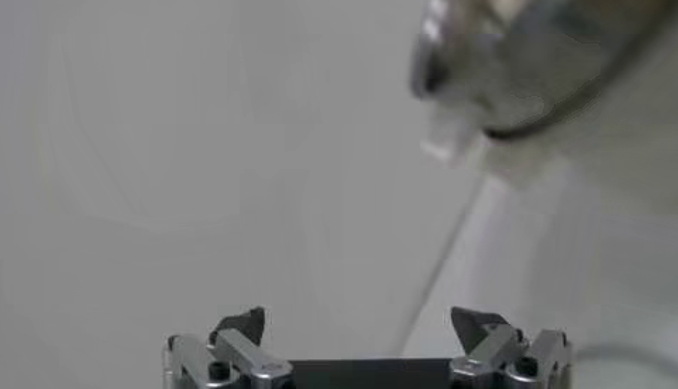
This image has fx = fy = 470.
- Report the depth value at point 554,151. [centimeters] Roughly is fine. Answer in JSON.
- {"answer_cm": 33}
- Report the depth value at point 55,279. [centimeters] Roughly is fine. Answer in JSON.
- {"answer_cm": 68}
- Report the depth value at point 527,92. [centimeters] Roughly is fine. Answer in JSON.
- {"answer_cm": 29}
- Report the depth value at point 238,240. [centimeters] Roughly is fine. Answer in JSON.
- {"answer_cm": 70}
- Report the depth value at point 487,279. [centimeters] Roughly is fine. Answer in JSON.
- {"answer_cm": 58}
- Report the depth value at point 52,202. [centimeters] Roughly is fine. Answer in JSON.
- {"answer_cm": 66}
